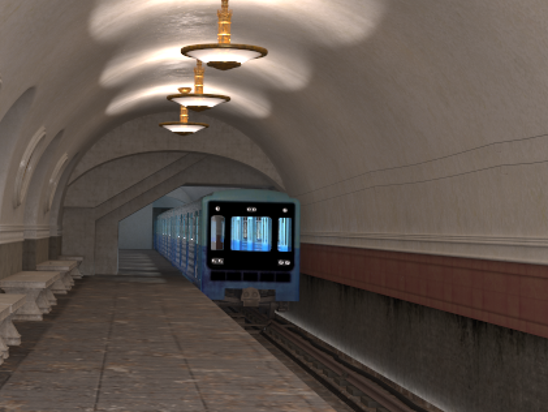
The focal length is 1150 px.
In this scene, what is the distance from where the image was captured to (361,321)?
20.2 m

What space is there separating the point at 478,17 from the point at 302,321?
16804 mm

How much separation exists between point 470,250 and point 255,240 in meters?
12.0

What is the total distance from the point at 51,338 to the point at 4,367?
2.65m

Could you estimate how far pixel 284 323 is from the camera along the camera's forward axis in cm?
2774

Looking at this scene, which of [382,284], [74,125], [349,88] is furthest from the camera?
[74,125]

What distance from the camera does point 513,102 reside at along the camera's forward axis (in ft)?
36.6

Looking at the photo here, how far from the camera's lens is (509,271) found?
12250 mm

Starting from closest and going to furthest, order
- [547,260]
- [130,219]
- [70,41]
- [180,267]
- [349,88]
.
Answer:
[547,260]
[70,41]
[349,88]
[180,267]
[130,219]

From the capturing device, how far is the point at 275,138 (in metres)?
24.9

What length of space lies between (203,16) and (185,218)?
59.6 ft

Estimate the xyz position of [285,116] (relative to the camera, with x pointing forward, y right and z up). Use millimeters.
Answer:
(21809, 214, 1681)

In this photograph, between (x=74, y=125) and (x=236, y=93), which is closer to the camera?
(x=74, y=125)

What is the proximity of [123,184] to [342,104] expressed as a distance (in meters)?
11.8

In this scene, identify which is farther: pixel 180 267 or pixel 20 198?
pixel 180 267

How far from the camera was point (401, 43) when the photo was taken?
42.2ft

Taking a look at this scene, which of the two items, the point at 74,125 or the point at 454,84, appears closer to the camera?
the point at 454,84

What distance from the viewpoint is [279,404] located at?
836cm

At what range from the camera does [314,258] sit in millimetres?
24634

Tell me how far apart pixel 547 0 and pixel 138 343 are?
5650mm

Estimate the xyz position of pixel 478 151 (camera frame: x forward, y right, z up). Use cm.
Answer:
(1276, 219, 59)

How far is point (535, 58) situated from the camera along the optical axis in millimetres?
10125

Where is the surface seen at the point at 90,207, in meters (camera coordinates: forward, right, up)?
(28.85, -4.62, -0.06)
